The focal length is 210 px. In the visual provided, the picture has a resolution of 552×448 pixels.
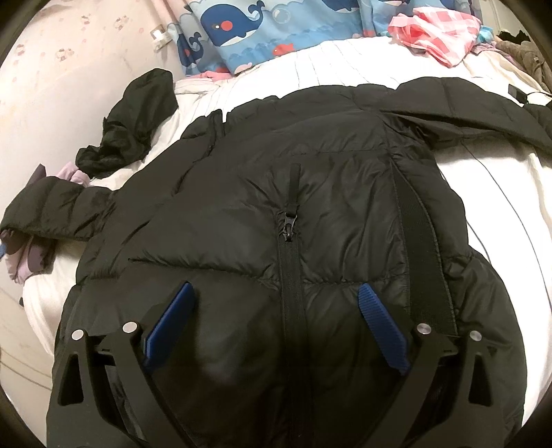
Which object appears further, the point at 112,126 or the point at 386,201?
the point at 112,126

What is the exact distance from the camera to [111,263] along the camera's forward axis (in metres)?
0.211

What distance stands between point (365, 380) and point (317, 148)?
7.94 inches

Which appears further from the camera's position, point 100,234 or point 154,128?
point 154,128

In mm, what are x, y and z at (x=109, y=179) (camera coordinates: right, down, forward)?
(-515, -147, 502)

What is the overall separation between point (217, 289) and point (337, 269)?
0.279ft

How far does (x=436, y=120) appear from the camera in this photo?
0.158m

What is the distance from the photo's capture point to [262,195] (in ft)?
0.604

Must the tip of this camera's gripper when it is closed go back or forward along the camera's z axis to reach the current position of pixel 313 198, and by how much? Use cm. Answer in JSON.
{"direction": "forward", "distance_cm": 4.0}

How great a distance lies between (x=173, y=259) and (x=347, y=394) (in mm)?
167

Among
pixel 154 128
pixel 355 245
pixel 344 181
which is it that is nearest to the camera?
pixel 355 245

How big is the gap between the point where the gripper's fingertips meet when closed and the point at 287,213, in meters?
0.063

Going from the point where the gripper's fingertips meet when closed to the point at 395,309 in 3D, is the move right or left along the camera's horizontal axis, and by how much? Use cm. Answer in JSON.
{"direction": "right", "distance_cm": 5.5}

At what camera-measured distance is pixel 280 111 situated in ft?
1.026

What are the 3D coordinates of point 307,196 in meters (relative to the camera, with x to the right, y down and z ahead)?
(0.027, -0.025, 0.173)

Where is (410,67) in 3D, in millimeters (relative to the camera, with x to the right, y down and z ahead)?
(327, -382, 321)

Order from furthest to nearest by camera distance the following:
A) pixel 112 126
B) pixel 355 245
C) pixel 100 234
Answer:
1. pixel 112 126
2. pixel 100 234
3. pixel 355 245

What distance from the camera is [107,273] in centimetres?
20.9

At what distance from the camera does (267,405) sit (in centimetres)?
8.9

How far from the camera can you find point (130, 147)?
0.543 meters

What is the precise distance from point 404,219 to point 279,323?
0.363ft

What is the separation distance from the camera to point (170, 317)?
0.087 m

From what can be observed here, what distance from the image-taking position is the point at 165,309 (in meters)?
0.088

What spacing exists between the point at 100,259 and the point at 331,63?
723mm

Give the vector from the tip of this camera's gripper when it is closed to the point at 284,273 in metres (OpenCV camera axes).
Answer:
(0.006, -0.004, 0.016)

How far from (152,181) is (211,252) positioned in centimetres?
25.2

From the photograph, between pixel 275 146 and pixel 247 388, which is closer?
pixel 247 388
